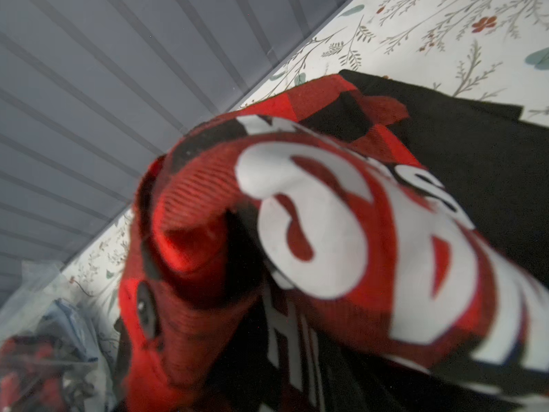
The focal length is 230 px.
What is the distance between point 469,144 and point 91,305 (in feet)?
1.414

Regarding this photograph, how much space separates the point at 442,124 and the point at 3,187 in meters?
0.530

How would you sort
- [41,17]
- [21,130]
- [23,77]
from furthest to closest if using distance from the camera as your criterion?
1. [21,130]
2. [23,77]
3. [41,17]

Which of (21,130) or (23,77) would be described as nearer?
(23,77)

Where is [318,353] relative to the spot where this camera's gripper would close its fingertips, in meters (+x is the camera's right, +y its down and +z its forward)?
(0.020, -0.003, -0.016)

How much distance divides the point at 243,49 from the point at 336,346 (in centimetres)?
34.7

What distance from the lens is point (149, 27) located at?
0.261 meters

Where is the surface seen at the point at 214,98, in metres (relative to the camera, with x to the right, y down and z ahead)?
(-0.092, -0.152, 0.343)

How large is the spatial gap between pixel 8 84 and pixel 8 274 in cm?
37.0

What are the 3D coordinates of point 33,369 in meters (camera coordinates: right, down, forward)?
(-0.237, 0.150, 0.213)

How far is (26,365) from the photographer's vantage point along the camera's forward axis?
0.217 m

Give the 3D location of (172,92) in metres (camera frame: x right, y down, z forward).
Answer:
(-0.145, -0.150, 0.316)

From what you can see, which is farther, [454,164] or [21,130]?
[21,130]

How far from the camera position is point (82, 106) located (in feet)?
0.933

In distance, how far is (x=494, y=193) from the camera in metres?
0.128

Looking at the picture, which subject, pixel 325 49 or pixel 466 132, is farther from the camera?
pixel 325 49

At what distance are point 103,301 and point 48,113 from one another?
0.239m

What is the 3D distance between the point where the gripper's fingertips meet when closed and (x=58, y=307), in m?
0.347

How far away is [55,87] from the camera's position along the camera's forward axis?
26.2 centimetres

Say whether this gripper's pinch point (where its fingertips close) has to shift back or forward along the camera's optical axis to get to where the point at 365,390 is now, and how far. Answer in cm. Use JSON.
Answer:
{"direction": "back", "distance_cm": 3.3}

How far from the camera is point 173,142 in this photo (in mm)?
363

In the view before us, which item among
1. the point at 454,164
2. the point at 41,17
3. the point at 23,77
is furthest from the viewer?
the point at 23,77

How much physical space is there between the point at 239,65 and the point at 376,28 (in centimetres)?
17.8

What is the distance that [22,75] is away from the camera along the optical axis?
24.3cm

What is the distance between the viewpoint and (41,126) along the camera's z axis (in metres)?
0.281

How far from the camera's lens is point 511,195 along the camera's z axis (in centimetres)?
12.4

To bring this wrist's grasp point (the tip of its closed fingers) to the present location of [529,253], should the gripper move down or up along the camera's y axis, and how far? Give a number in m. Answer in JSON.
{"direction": "up", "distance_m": 0.029}
